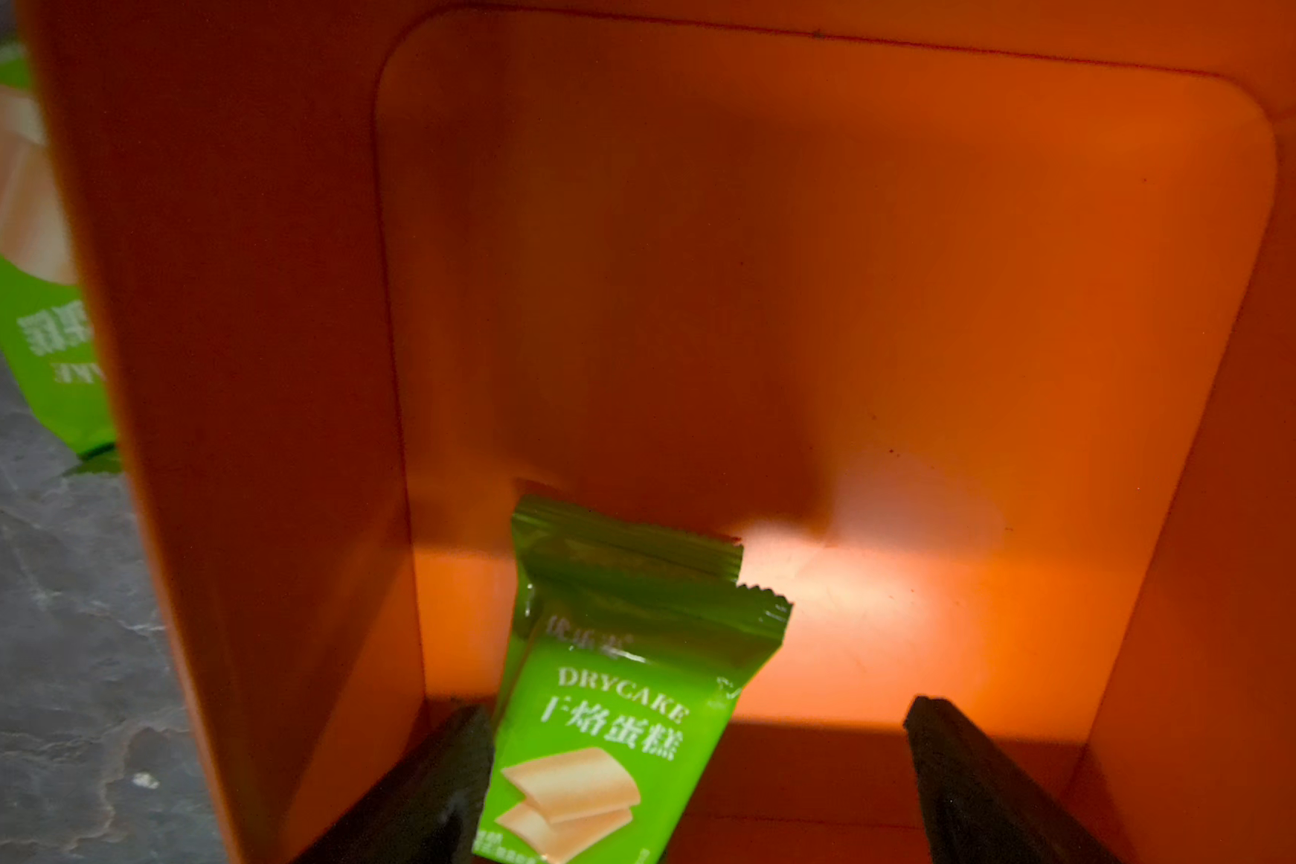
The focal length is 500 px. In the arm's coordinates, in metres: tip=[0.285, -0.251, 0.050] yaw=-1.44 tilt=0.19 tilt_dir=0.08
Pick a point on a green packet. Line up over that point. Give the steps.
Green packet: at (602, 742)
Spot straight below the gripper: (702, 700)
Error right in the image ≈ -0.020 m
Error up in the image ≈ -0.009 m
Image right, in the arm's axes = (cos(yaw), sin(yaw)) = (cos(-1.44), sin(-1.44)) = (0.130, -0.991)
Image up, in the arm's axes = (-sin(yaw), cos(yaw)) = (0.991, 0.130)
Move = error right · image right + error up · image up = -0.020 · (0.130, -0.991) + (-0.009) · (0.991, 0.130) = (-0.012, 0.019) m
Goal = tip + move = (0.285, -0.251) + (-0.012, 0.019) = (0.273, -0.232) m
Length of the move = √((-0.012)² + 0.019²) = 0.022 m
Lined up before moving (within 0.02 m)? 0.022 ≥ 0.02, so no
